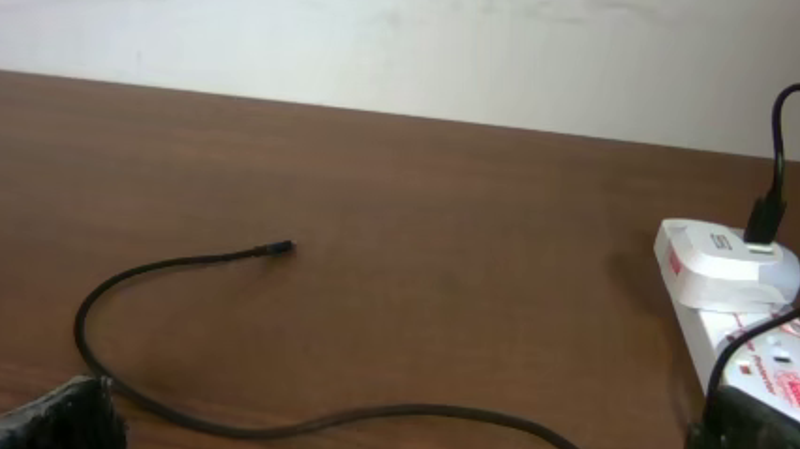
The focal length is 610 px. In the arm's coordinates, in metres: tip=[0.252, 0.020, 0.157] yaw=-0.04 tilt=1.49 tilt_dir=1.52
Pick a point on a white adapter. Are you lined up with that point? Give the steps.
White adapter: pixel (731, 280)
Spot straight below the gripper: below the image
Gap right in the image ≈ 0.184 m
Gap up in the image ≈ 0.203 m
Image right, in the arm's axes = (cos(yaw), sin(yaw)) = (cos(-0.04), sin(-0.04)) = (0.999, -0.040)
Image up, in the arm's axes = (-sin(yaw), cos(yaw)) = (0.040, 0.999)
Move = gap right × image right + gap up × image up = 0.184 × (0.999, -0.040) + 0.203 × (0.040, 0.999) = (0.192, 0.195) m
Target = tip + move = (0.252, 0.020) + (0.192, 0.195) = (0.444, 0.215) m
Length of the move = √(0.192² + 0.195²) = 0.274 m
Lined up (within 0.02 m)? 0.274 ≥ 0.02, so no
